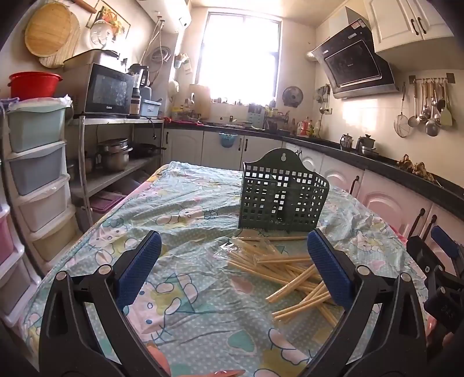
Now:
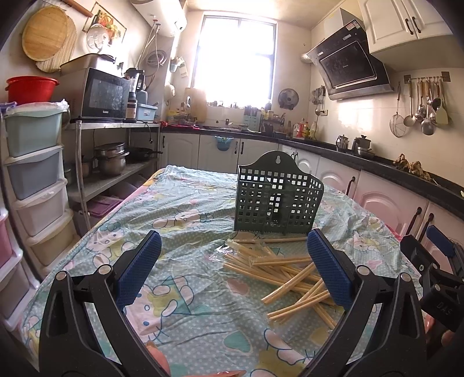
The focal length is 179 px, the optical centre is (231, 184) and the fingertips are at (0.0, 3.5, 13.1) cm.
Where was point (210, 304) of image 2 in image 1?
[214, 302]
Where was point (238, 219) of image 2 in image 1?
[243, 216]
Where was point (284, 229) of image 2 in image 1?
[288, 227]
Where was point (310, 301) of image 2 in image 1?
[314, 301]
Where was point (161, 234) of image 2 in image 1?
[164, 231]
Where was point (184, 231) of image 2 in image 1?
[188, 228]
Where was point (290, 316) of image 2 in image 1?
[295, 315]
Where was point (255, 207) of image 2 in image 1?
[260, 205]
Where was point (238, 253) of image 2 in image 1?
[242, 251]
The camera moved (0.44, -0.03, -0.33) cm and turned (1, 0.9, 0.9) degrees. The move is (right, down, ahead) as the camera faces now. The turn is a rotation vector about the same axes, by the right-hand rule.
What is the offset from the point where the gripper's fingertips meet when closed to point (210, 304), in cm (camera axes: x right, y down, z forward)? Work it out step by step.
In image 1: (214, 302)
Lens distortion: too large to triangulate
Depth by eye: about 18.1 cm
Right of the camera: about -2.6 cm
Down from the camera: about 14.5 cm
From the fingertips = (right, down, depth) - fingertips = (-2.6, 14.5, 18.1) - (0.0, 3.5, 13.1) = (-2.6, 11.0, 5.0) cm
If I closed now, would that point be between the fingertips? no
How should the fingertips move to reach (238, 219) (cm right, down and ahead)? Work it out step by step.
In image 1: (243, 216)
Lens distortion: small
With the camera's turn undone = (243, 216) rotated by (-1, -0.9, -0.9) degrees = (241, 219)
Parallax in x = 241 - 238 = 3 px, too small to triangulate
Depth by eye: about 35.2 cm
Right of the camera = (x - centre x) * depth / focal length = (238 - 231) * 35.2 / 179 = 1.4 cm
Down from the camera = (y - centre y) * depth / focal length = (219 - 184) * 35.2 / 179 = 6.9 cm
From the fingertips = (right, down, depth) - fingertips = (1.4, 6.9, 35.2) - (0.0, 3.5, 13.1) = (1.4, 3.4, 22.1) cm
If I closed now, would that point be between the fingertips? no
